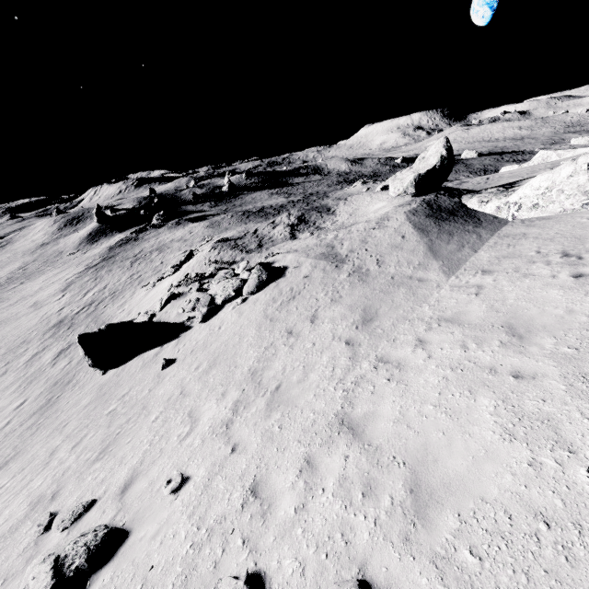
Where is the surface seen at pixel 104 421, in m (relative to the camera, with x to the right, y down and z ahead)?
(-7.15, 4.76, 11.08)

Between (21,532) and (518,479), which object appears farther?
(21,532)

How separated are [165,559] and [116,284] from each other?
1269 inches

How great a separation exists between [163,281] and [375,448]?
2388cm

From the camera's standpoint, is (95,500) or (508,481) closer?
(508,481)

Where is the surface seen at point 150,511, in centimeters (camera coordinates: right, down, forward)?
(-309, 465, 632)

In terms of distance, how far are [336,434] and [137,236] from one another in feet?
188

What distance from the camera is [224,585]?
4.18 m

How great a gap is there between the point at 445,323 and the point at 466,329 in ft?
2.22

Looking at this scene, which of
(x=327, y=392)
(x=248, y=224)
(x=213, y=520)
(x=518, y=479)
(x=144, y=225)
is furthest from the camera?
(x=144, y=225)

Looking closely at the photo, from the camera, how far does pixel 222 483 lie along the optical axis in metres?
6.12

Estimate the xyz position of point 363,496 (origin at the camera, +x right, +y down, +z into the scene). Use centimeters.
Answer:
(108, 315, 459)

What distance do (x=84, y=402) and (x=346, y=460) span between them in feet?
44.4

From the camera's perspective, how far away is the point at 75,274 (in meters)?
42.1

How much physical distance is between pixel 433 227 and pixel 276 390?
10.4 metres

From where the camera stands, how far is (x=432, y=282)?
10.5m

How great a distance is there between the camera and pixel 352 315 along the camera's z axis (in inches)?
393

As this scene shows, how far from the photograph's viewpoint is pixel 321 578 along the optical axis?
3.86 meters

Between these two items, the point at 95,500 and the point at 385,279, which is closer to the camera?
the point at 95,500

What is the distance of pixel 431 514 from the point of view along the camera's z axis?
155 inches

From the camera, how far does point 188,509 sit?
19.4 feet

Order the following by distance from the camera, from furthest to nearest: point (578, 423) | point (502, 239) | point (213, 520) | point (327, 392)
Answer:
1. point (502, 239)
2. point (327, 392)
3. point (213, 520)
4. point (578, 423)

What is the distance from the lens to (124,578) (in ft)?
17.0
